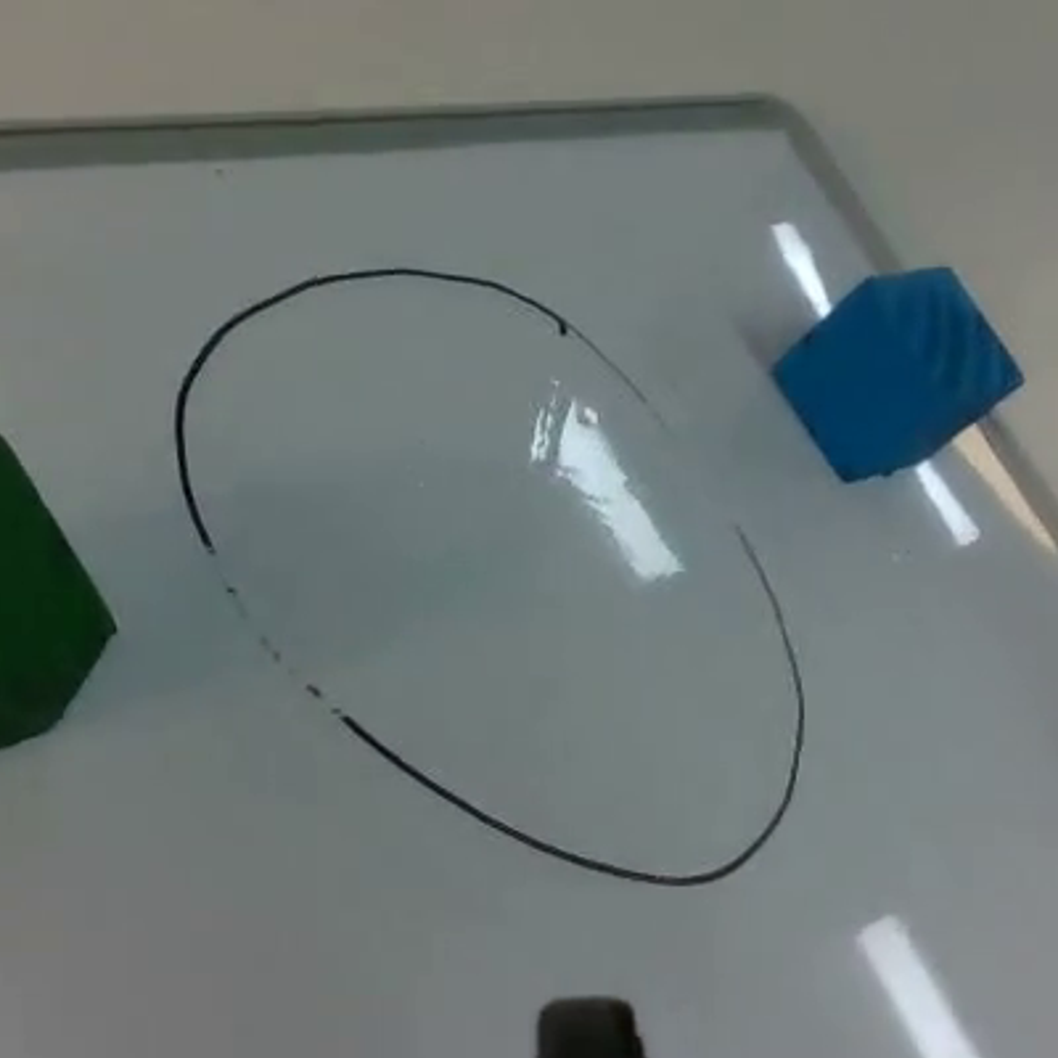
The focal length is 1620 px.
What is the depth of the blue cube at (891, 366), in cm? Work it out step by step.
Physical span ≈ 5.6 cm
Edge pixels: (846, 300), (942, 442)
Span in pixels = √((942 - 846)² + (442 - 300)²) = 171 px
Distance from the camera = focal length · physical span / span in pixels = 1620 · 5.6 / 171 = 53.1 cm
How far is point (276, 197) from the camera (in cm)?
48.7
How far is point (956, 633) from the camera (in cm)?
53.9
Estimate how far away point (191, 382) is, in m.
0.436
